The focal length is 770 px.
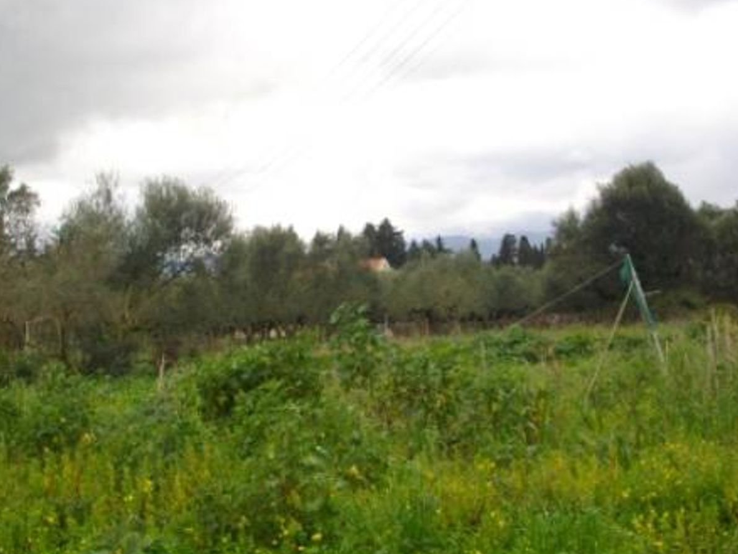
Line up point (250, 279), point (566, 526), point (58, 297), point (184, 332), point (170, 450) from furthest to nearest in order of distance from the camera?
1. point (250, 279)
2. point (184, 332)
3. point (58, 297)
4. point (170, 450)
5. point (566, 526)

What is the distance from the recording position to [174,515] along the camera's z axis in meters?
6.57

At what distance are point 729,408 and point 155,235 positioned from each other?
101ft

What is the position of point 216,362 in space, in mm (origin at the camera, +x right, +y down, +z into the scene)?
(-1914, 1082, 9852)

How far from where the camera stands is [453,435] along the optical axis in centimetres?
838

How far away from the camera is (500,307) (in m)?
45.7

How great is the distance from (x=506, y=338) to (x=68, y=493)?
639 inches

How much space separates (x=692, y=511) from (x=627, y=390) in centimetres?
435

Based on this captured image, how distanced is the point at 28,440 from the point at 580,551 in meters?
6.10

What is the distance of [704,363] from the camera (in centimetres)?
1040

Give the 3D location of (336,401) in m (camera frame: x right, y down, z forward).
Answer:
(-0.35, 1.37, 8.49)

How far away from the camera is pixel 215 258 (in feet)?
120

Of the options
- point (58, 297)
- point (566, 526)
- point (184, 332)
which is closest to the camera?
point (566, 526)

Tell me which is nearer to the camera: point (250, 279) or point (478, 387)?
point (478, 387)

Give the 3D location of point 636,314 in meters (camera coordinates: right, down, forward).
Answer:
(12.16, 1.69, 34.75)

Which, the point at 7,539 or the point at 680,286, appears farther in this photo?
the point at 680,286

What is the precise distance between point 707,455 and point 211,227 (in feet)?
106

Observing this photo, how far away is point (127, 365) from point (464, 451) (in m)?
17.1

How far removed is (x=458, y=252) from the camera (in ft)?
168

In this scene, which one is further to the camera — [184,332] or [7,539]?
[184,332]

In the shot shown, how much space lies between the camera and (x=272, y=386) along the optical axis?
878 centimetres

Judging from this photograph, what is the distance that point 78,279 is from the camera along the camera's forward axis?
81.8 feet

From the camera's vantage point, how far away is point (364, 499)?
6360mm
